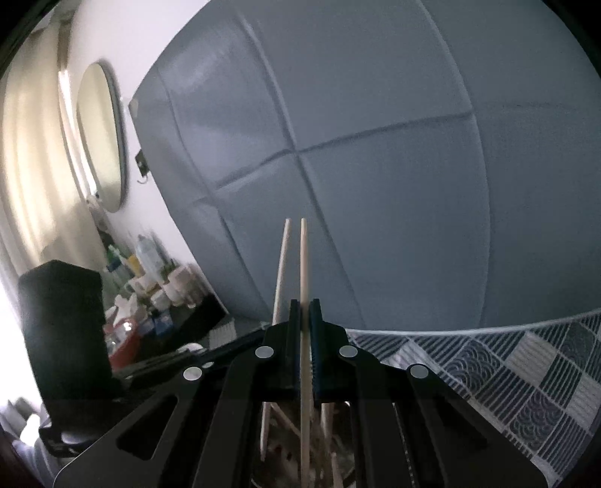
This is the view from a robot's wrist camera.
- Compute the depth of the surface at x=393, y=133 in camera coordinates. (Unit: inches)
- around 7.9in
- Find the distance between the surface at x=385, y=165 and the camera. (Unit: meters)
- around 0.223m
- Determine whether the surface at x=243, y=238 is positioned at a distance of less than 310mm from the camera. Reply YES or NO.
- NO
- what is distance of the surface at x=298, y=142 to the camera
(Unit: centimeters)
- around 25.6cm
